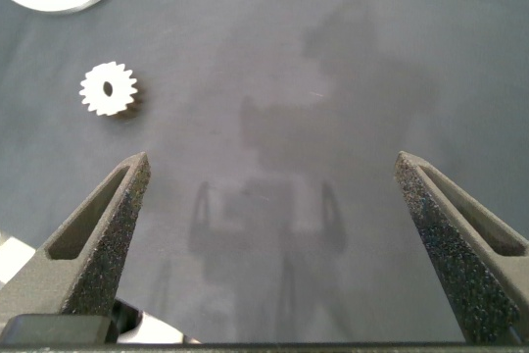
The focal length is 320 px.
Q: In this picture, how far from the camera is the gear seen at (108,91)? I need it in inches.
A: About 10.3 inches.
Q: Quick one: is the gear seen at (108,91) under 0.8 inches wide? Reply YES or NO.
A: NO.
